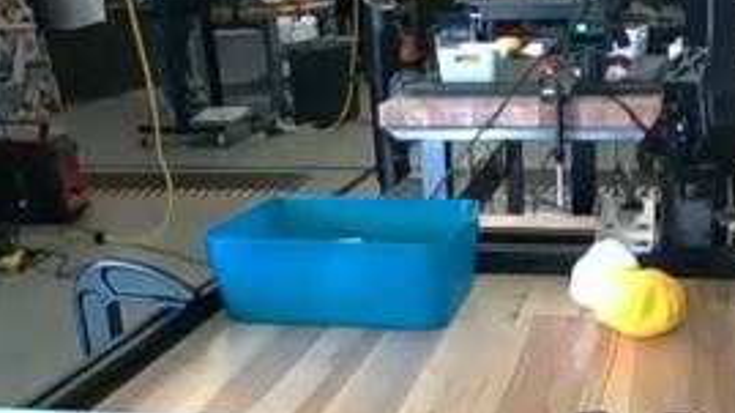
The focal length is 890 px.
**Question:** how far between the surface at x=329, y=277 and the surface at x=730, y=34
**Answer:** 0.35 m

**Question:** how far between the surface at x=165, y=88 and the surface at x=692, y=321
**Answer:** 4.72 m

**Question:** how far between the surface at x=69, y=187 and the surface at x=184, y=75
**Answer:** 1.12 m

**Question:** Of the surface at x=730, y=34 and the surface at x=165, y=88, which is a longer way from the camera?
**Answer:** The surface at x=165, y=88

**Question:** what is distance of the surface at x=230, y=187 to the camera
**Answer:** 4.47 m

